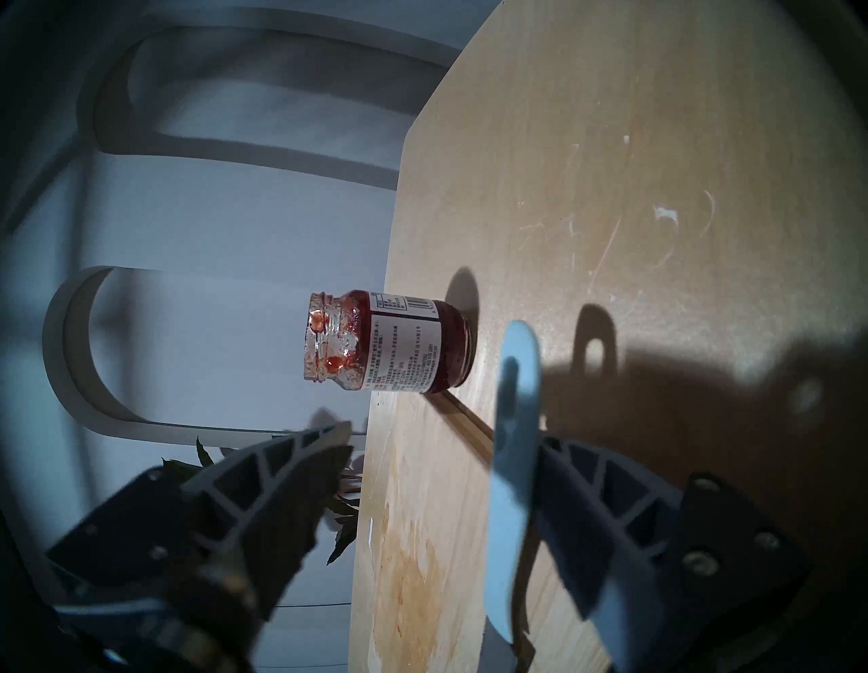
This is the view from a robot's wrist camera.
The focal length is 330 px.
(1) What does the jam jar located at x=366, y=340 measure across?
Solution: roughly 5.3 centimeters
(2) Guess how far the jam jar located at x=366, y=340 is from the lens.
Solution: roughly 16.6 centimeters
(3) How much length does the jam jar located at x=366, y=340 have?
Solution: roughly 8.9 centimeters
